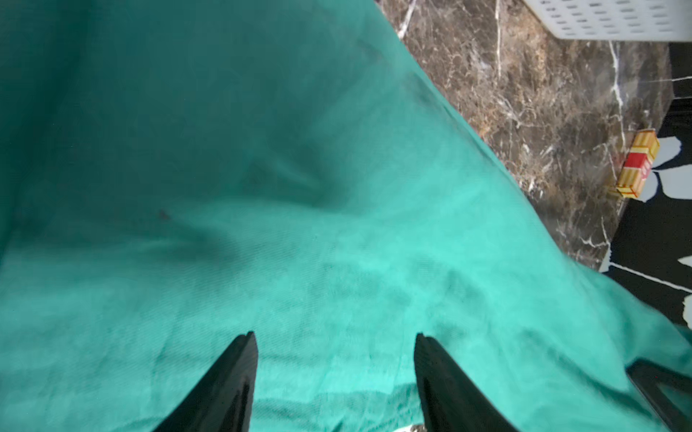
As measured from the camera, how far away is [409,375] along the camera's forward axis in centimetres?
19.5

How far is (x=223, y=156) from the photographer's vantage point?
4.34 inches

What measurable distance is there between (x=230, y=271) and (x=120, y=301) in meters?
0.043

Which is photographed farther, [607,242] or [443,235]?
[607,242]

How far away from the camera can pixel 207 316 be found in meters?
0.119

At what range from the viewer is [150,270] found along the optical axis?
104 mm

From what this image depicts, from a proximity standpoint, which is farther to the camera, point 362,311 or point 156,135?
point 362,311

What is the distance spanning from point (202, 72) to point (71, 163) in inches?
2.29

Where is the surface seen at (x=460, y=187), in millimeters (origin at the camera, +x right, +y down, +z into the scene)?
(70, -17, 150)

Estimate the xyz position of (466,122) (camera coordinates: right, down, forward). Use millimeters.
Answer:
(97, -71, 197)

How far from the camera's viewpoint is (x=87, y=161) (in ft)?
0.297

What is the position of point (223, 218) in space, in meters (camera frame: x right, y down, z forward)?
(-0.058, 0.001, 0.114)

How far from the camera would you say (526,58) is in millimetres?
222

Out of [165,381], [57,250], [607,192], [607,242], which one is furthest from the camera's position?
[607,242]

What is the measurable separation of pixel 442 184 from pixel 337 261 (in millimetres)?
75

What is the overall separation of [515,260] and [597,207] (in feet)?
1.193

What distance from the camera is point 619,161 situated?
0.409m

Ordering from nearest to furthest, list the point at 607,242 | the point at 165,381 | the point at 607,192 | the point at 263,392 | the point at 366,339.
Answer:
the point at 165,381, the point at 263,392, the point at 366,339, the point at 607,192, the point at 607,242

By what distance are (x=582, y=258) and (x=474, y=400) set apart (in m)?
0.522

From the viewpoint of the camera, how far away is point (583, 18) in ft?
0.614

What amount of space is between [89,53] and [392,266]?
0.530 ft

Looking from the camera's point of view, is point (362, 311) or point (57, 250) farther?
point (362, 311)

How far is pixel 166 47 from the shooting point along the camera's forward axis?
93 millimetres
